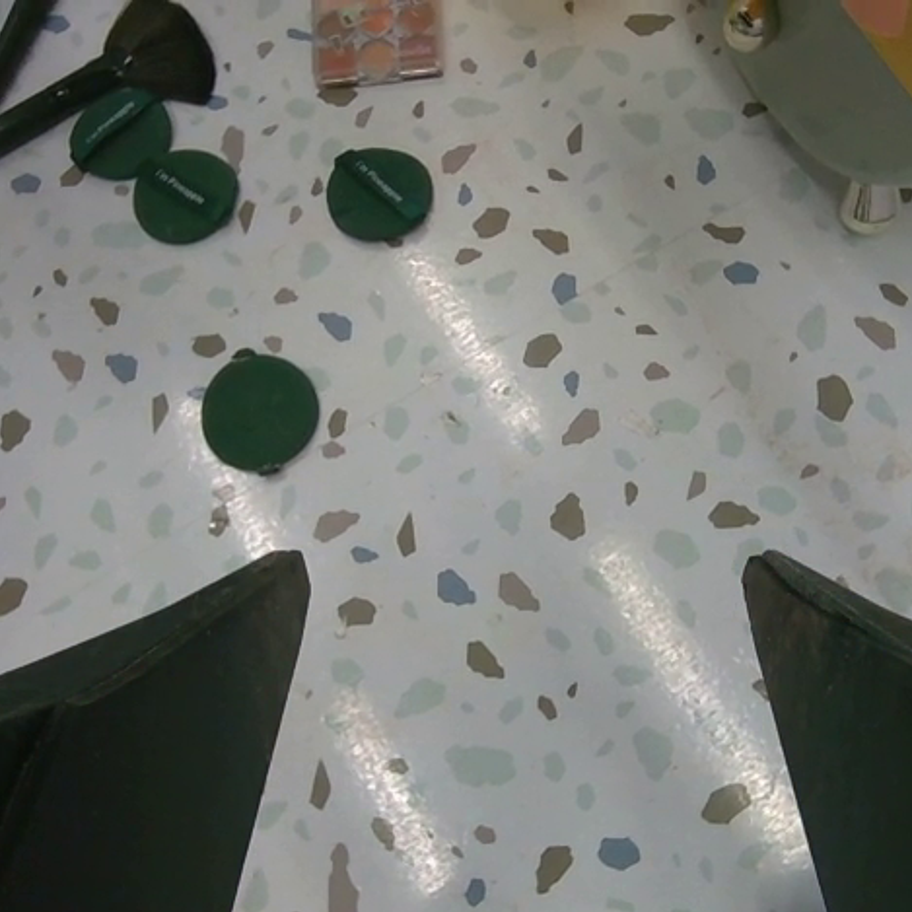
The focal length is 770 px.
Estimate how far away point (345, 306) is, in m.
0.358
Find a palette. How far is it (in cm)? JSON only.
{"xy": [368, 39], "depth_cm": 38.9}
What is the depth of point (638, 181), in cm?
36.7
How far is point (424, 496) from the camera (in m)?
0.333
